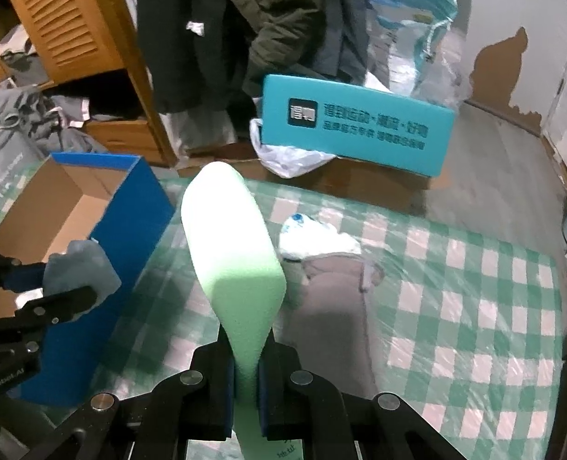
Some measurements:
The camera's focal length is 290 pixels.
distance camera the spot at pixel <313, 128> 48.3 cm
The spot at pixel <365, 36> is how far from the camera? 36.6 cm
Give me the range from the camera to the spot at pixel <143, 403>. 6.3 cm
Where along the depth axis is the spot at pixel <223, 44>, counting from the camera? 46.3 cm
